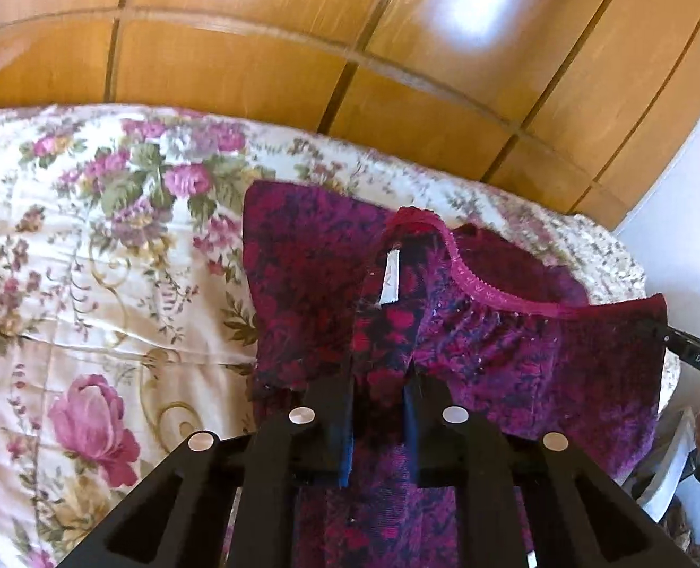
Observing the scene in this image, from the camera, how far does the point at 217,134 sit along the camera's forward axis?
0.37 meters

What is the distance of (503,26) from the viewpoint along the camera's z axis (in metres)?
0.40

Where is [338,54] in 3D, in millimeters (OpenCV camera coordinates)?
(-27, -366, 431)

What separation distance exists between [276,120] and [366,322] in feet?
1.66

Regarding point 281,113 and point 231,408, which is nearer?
point 231,408

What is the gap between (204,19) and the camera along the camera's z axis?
1.095ft

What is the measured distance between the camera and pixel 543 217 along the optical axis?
677 mm

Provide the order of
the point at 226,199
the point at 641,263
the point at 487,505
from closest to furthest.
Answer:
1. the point at 487,505
2. the point at 226,199
3. the point at 641,263

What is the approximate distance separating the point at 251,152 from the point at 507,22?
0.50 metres

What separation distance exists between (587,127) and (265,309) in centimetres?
86.5

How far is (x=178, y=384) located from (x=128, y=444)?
0.06m

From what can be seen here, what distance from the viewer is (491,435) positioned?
0.07 m

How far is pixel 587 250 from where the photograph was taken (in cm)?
71.0

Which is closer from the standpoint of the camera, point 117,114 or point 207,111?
point 117,114

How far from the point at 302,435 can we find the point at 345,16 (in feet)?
1.77

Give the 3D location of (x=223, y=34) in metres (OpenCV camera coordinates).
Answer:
(-0.204, -0.373, 0.364)

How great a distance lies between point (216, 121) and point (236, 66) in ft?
0.34

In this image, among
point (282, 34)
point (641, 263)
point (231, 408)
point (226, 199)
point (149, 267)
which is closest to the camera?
point (231, 408)

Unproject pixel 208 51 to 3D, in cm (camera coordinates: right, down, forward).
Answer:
(-23.1, -35.5, 37.8)

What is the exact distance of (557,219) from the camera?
0.74 m

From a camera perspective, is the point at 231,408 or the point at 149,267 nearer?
the point at 231,408

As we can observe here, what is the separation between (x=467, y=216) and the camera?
0.49 metres

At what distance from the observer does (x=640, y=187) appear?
81.7 cm
